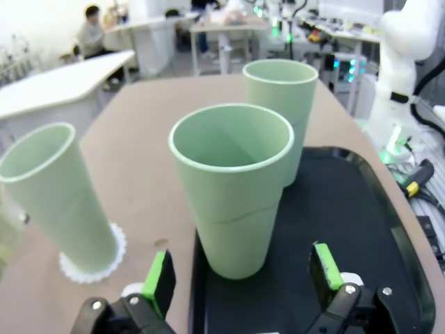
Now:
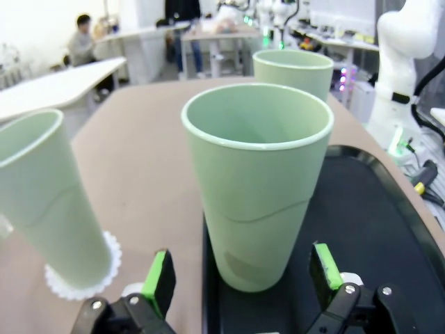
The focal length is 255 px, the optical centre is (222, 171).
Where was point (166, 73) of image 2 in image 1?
[176, 62]
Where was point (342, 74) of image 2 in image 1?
[351, 66]
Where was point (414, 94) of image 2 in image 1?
[414, 93]
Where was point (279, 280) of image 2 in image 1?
[261, 267]
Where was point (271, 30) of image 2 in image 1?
[280, 22]
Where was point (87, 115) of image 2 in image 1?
[97, 109]
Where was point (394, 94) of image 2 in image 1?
[393, 93]
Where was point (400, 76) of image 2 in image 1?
[399, 75]
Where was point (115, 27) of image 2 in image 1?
[125, 17]
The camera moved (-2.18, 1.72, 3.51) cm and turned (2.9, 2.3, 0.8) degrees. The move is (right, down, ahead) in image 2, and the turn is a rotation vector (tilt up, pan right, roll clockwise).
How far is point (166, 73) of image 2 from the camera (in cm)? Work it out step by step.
In image 1: (176, 62)
Lens distortion: too large to triangulate
Estimated depth ≈ 376.6 cm
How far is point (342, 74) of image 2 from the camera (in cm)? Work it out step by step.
In image 1: (351, 66)
Lens distortion: too large to triangulate
Estimated depth ≈ 247.9 cm
